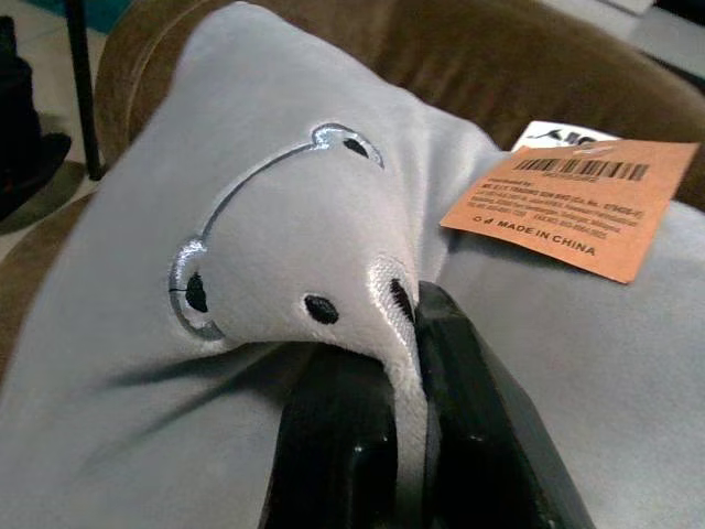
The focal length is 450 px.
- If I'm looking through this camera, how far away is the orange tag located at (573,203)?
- It's about 11.4 centimeters away.
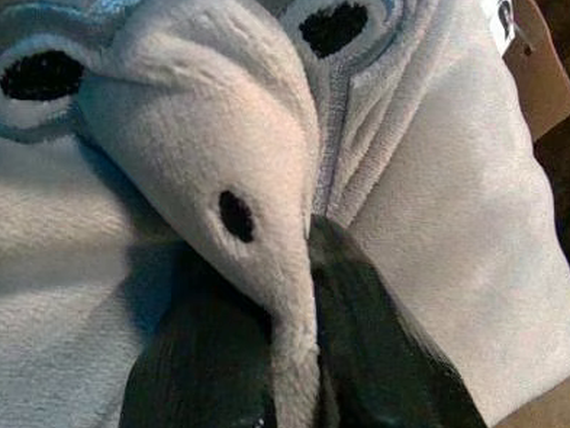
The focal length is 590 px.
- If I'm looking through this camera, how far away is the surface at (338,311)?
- It's about 7.0 centimeters away.
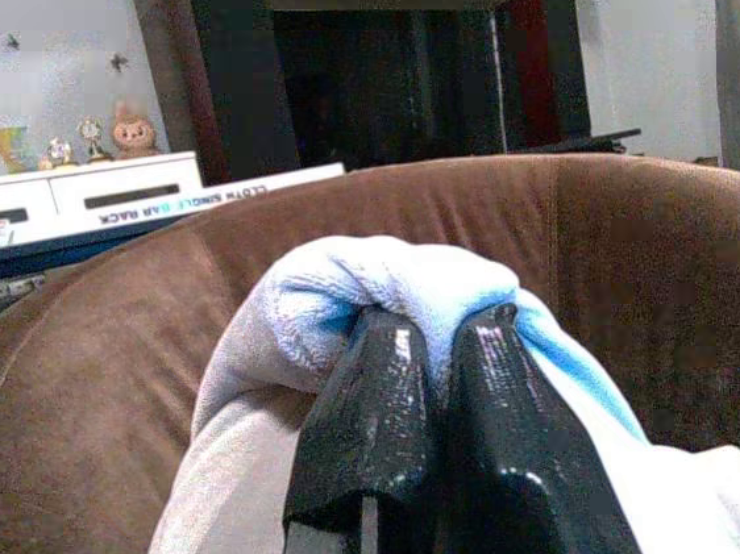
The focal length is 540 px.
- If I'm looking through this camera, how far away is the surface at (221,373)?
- It's about 13.2 centimeters away.
